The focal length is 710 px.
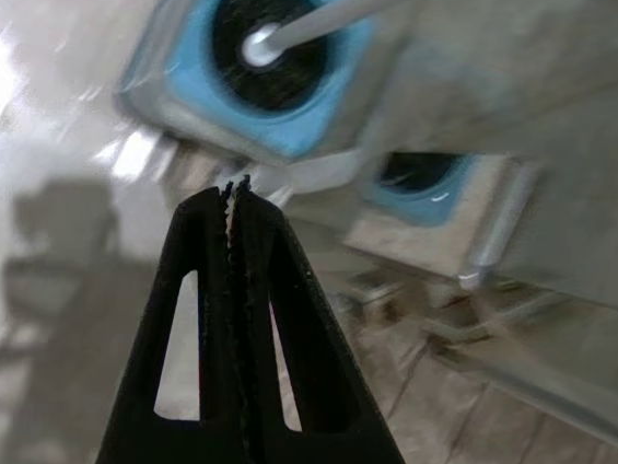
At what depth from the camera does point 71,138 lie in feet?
1.715

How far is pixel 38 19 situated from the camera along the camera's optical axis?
501mm

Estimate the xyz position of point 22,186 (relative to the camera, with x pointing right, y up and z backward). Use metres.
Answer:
(-0.220, 0.036, -0.509)

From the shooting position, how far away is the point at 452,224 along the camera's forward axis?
12.86 inches

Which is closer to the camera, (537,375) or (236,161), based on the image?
(537,375)

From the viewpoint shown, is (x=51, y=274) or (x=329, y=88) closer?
(x=329, y=88)

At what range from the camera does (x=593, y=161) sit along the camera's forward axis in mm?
285

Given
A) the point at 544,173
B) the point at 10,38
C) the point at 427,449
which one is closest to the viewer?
the point at 544,173

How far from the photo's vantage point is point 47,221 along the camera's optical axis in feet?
1.709

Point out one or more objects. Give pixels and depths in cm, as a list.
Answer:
- brush holder (257, 60): 40.6 cm

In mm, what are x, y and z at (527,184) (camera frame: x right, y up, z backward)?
(83, 19, -300)

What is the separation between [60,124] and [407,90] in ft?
0.881

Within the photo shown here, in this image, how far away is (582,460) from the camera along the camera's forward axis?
0.767 metres

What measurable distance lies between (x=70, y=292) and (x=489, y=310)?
356 millimetres

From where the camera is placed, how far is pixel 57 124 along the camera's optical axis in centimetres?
51.6

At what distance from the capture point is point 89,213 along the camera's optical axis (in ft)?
1.758

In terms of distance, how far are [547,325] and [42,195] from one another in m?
0.386

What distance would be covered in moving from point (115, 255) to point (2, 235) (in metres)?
0.091
